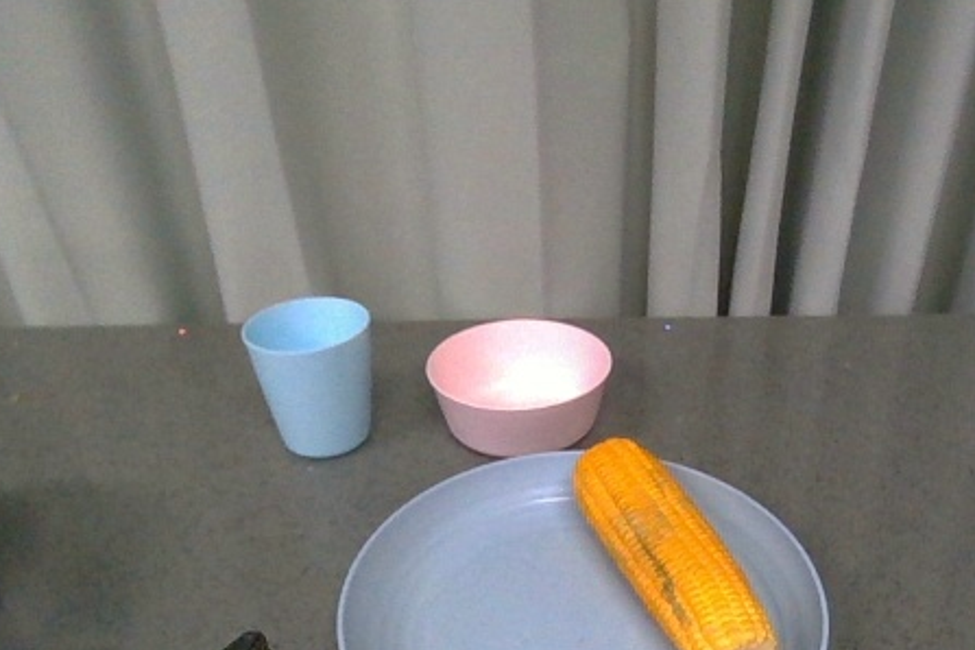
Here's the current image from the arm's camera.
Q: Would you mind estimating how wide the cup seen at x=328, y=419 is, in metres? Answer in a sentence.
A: In reality, the cup seen at x=328, y=419 is 0.065 m wide.
